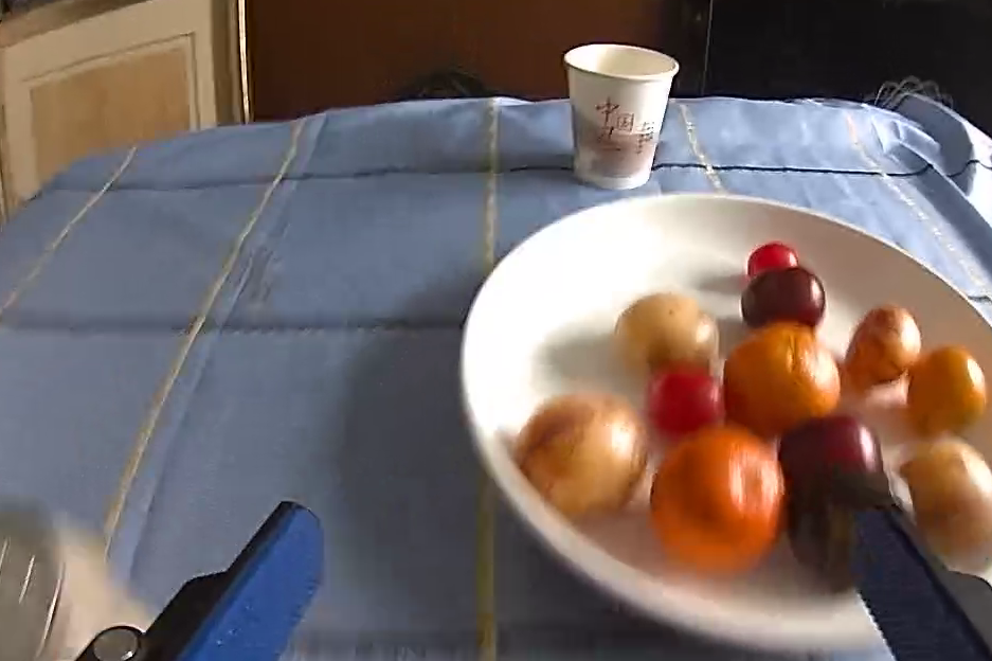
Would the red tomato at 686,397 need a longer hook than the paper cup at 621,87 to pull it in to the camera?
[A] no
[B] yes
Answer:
[A] no
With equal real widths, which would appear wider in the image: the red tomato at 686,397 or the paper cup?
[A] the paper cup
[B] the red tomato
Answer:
[B] the red tomato
